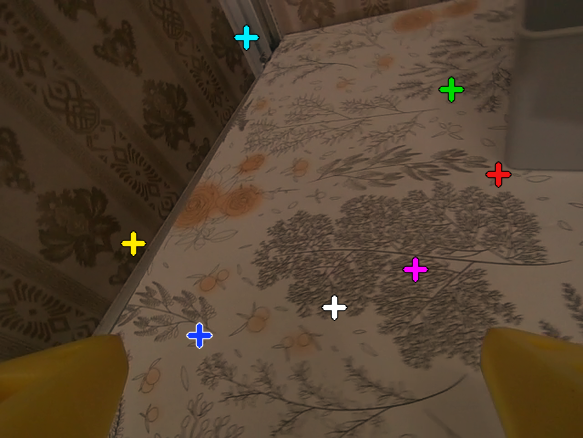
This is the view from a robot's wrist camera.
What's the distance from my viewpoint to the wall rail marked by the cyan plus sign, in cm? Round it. 44 centimetres
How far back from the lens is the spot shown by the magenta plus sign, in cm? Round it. 18 centimetres
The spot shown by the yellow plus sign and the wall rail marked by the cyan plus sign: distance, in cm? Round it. 29 centimetres
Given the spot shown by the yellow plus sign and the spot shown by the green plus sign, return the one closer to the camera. the spot shown by the green plus sign
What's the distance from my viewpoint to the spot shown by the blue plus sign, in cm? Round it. 20 centimetres
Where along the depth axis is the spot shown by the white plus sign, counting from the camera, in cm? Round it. 19 centimetres
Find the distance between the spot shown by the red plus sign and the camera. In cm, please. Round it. 20 centimetres
